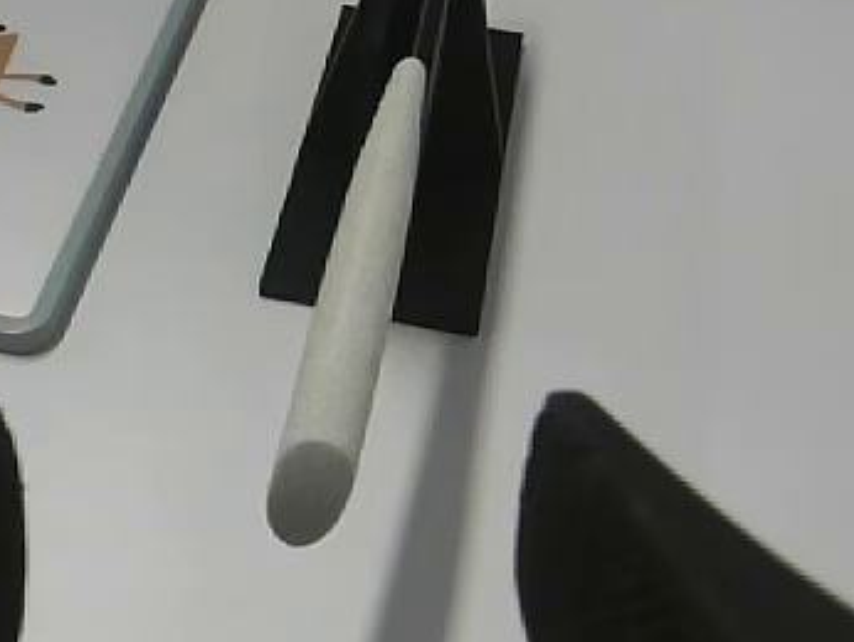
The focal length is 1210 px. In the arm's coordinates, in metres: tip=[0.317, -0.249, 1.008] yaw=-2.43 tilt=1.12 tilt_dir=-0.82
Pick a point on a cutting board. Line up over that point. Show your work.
Cutting board: at (102, 119)
Where the gripper would land: below the image
Error right in the image: about -0.078 m
Error up in the image: about 0.275 m
Image right, in the arm's axes = (cos(yaw), sin(yaw)) = (cos(-2.43), sin(-2.43)) = (-0.757, -0.653)
Image up, in the arm's axes = (-sin(yaw), cos(yaw)) = (0.653, -0.757)
Move = error right * image right + error up * image up = -0.078 * (-0.757, -0.653) + 0.275 * (0.653, -0.757) = (0.239, -0.157) m
New position = tip + move = (0.317, -0.249) + (0.239, -0.157) = (0.556, -0.406) m
Length of the move = sqrt(0.239^2 + (-0.157)^2) = 0.286 m
Lined up before moving (within 0.02 m)? 0.286 >= 0.02, so no
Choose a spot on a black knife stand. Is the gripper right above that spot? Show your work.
Black knife stand: at (462, 169)
Where the gripper would land: below the image
Error right in the image: about 0.056 m
Error up in the image: about 0.249 m
Image right, in the arm's axes = (cos(yaw), sin(yaw)) = (cos(-2.43), sin(-2.43)) = (-0.757, -0.653)
Image up, in the arm's axes = (-sin(yaw), cos(yaw)) = (0.653, -0.757)
Move = error right * image right + error up * image up = 0.056 * (-0.757, -0.653) + 0.249 * (0.653, -0.757) = (0.120, -0.225) m
New position = tip + move = (0.317, -0.249) + (0.120, -0.225) = (0.437, -0.474) m
Length of the move = sqrt(0.120^2 + (-0.225)^2) = 0.255 m
Lined up (within 0.02 m)? 0.255 >= 0.02, so no
